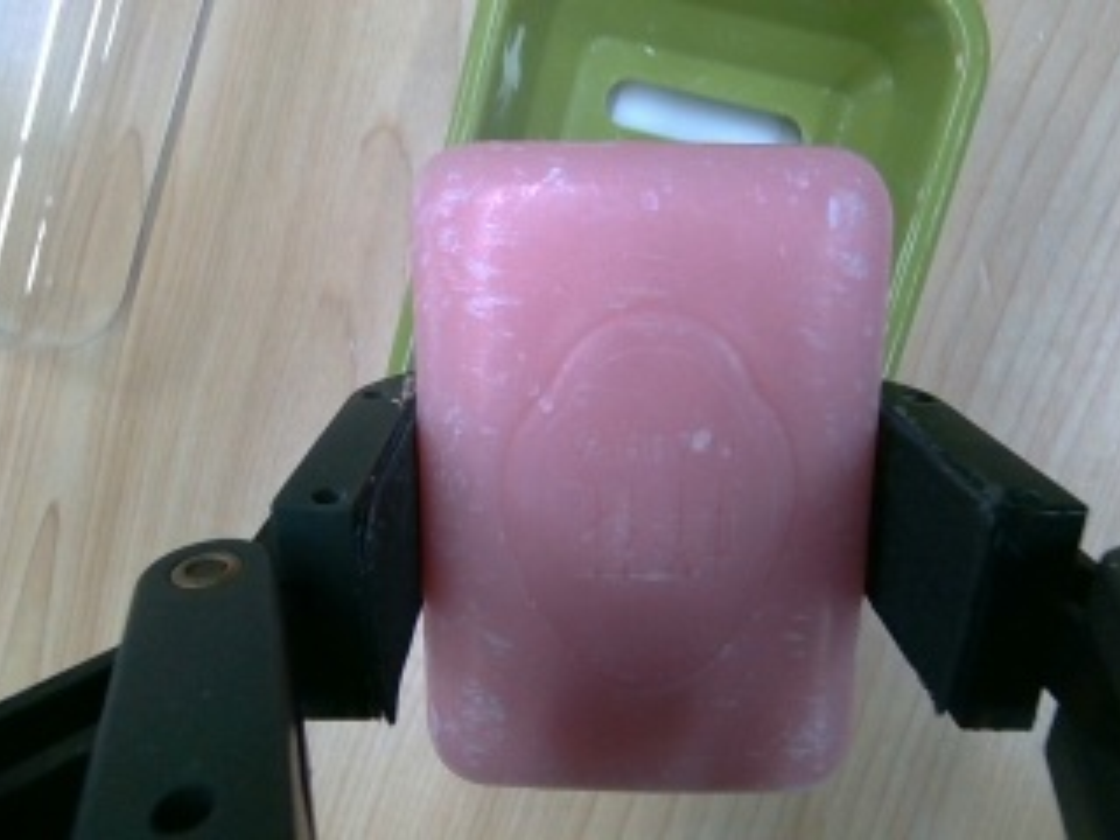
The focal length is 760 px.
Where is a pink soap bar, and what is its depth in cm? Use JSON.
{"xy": [649, 278], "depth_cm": 7.3}
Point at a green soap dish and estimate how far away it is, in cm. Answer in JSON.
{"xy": [855, 75], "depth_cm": 14.9}
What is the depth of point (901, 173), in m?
0.141
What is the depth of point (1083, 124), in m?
0.162
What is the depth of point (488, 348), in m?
0.075
